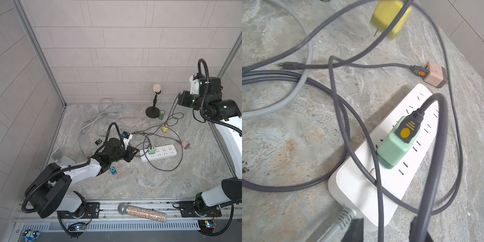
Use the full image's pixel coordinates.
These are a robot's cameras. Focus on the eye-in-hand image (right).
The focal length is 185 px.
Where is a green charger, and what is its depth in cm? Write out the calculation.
Location: (387, 150)
Edge pixels: (392, 129), (412, 144)
Apparent size = √((412 - 392)² + (144 - 129)²) = 25 px
Real size ≈ 2.6 cm
Depth = focal length · real size / apparent size = 185 · 2.6 / 25 = 19.2 cm
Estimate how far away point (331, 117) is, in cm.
23.9
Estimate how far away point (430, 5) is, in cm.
62.4
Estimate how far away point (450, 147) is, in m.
0.328
